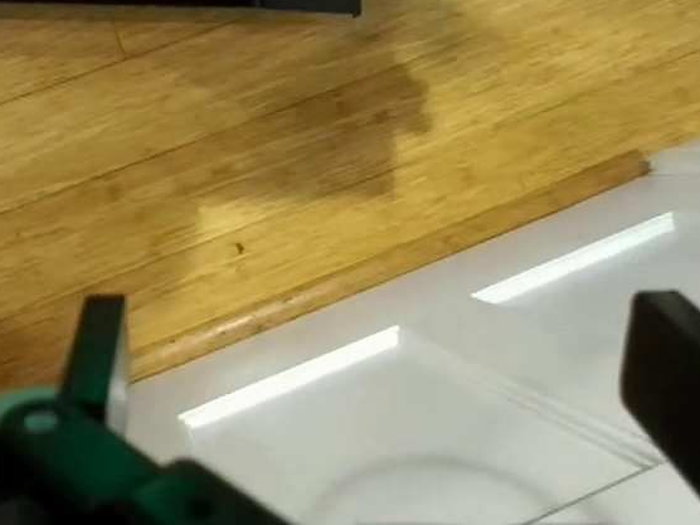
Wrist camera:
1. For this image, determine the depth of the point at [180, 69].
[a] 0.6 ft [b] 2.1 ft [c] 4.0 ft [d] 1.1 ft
c
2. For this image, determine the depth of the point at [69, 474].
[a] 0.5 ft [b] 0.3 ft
b
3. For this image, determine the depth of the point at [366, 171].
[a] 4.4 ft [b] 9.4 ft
a
